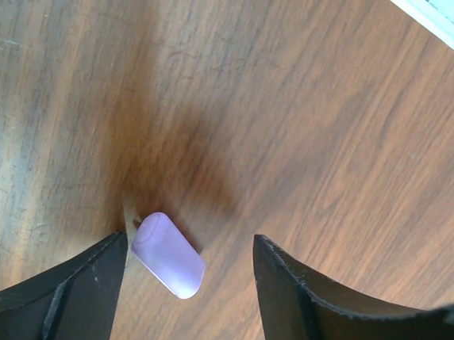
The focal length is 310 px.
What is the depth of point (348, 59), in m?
0.139
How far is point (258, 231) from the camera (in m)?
0.168
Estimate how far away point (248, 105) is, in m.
0.137
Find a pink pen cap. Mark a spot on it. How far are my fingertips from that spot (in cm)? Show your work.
Where the fingertips would meet: at (187, 243), depth ≈ 14.8 cm
Pink pen cap: at (160, 246), depth ≈ 13.8 cm
Ahead = object depth - fingertip depth = 13.8 - 14.8 = -1.0 cm
Right of the fingertips ≈ -1.2 cm
Down from the fingertips ≈ -0.1 cm
Total distance = √(ahead² + right² + down²) = √((-1.0)² + (-1.2)² + (-0.1)²) = 1.6 cm
